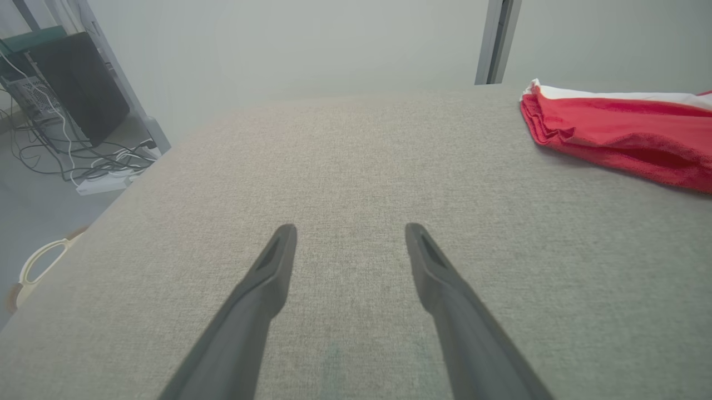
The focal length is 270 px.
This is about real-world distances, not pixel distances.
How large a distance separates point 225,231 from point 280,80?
618 millimetres

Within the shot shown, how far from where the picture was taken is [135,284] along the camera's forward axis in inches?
7.48

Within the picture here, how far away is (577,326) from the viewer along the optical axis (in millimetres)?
141

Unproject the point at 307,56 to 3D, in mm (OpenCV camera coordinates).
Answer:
(-118, -344, 682)

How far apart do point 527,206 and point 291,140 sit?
0.242 meters

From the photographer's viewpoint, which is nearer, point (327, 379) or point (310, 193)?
point (327, 379)

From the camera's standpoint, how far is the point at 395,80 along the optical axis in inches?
27.89

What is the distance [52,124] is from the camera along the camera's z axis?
112.8 centimetres

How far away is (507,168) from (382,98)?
0.739ft

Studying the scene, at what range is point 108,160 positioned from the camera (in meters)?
1.139

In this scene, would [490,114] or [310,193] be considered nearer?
[310,193]

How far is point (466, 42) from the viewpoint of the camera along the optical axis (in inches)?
25.15

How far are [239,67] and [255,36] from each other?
9.4 cm

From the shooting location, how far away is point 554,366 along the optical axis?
131 mm

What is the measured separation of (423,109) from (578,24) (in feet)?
1.854

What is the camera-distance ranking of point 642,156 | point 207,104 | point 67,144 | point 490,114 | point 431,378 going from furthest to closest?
1. point 67,144
2. point 207,104
3. point 490,114
4. point 642,156
5. point 431,378

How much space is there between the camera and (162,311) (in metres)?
0.171

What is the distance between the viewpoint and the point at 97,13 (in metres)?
0.624

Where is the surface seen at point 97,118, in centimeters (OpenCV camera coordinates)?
(-126.4, -37.2, 129.2)

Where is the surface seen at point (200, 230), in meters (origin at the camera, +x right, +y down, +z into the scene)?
(-0.124, 0.030, 0.219)

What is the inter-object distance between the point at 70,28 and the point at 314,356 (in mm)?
1946

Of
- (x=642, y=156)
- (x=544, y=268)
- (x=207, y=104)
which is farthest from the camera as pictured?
(x=207, y=104)

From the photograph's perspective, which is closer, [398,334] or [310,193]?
[398,334]
